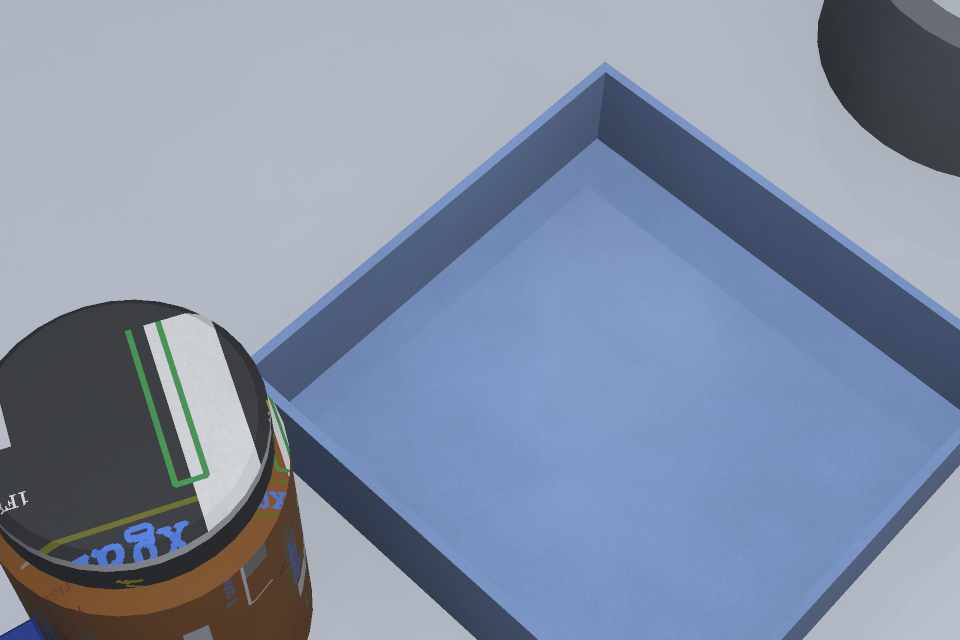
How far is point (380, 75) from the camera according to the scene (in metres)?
0.487

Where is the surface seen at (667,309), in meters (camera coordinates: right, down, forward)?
(0.049, -0.003, 0.444)

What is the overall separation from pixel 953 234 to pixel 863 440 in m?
0.072

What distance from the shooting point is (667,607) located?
401 millimetres

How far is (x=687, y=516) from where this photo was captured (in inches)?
16.28

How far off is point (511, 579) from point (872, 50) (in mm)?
175

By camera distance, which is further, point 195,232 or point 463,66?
point 463,66

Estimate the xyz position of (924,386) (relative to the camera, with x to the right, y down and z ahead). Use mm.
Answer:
(113, 17, 434)

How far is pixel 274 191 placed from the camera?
0.465 meters

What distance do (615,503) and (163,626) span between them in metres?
0.130

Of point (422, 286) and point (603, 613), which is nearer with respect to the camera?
point (603, 613)

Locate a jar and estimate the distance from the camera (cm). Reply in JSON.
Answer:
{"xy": [147, 482], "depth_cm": 31.0}

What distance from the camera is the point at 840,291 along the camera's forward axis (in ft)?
1.428

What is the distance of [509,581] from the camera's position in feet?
1.325

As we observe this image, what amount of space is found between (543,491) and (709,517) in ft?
0.133

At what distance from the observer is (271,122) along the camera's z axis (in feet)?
1.565

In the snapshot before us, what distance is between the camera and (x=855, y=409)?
1.411 ft
